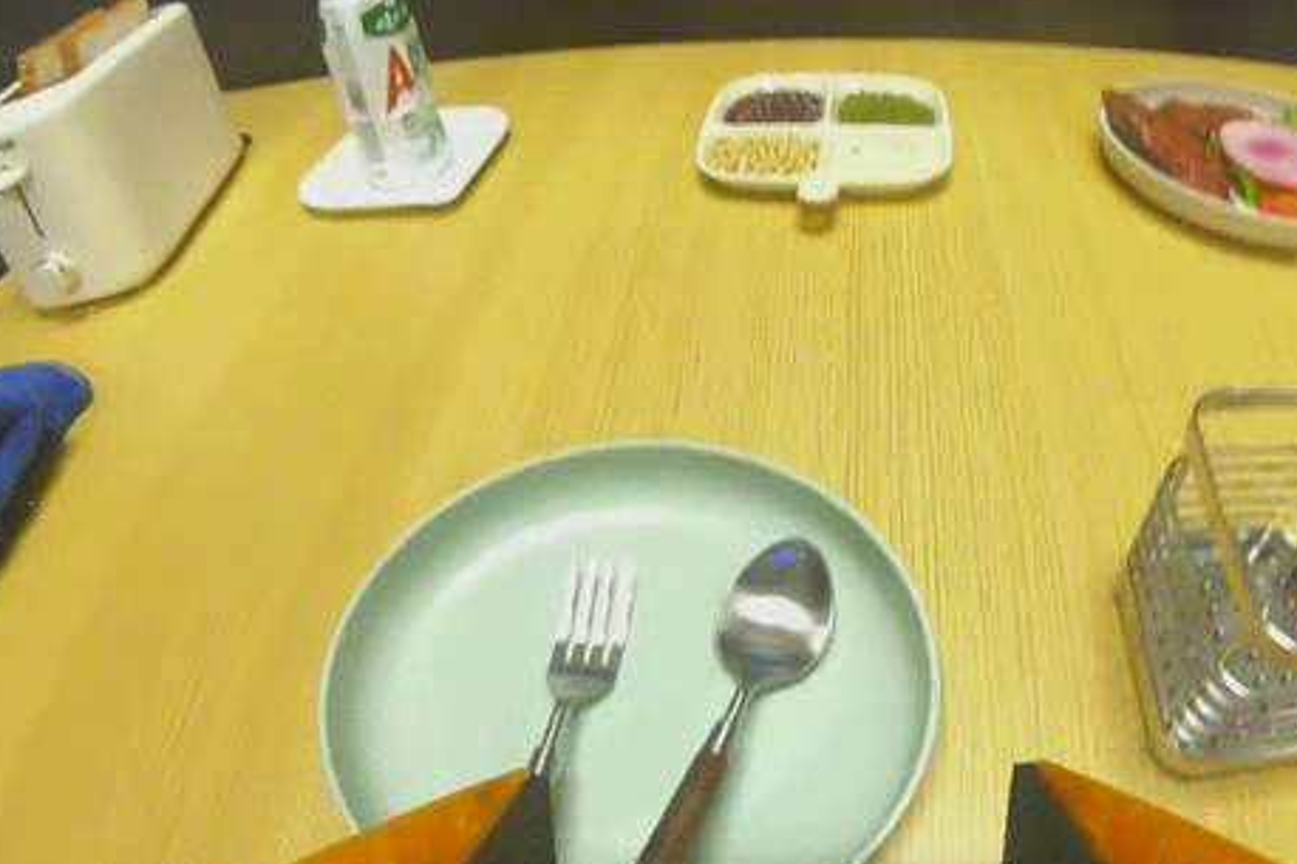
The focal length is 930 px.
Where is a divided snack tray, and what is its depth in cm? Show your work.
Position in the image: (822, 134)
Edges: (698, 138), (952, 138)
Size in the image = 952 - 698 = 254 px
Physical size ≈ 15.7 cm
Depth = focal length * physical size / size in the image = 930 * 15.7 / 254 = 57.5 cm
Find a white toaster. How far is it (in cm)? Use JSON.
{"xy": [103, 154], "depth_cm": 44.6}
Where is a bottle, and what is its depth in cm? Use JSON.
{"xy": [378, 63], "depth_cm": 49.7}
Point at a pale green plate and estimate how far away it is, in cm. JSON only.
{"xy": [443, 695], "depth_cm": 28.7}
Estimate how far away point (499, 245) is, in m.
0.510
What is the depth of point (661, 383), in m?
0.406
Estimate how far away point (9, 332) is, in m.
0.509
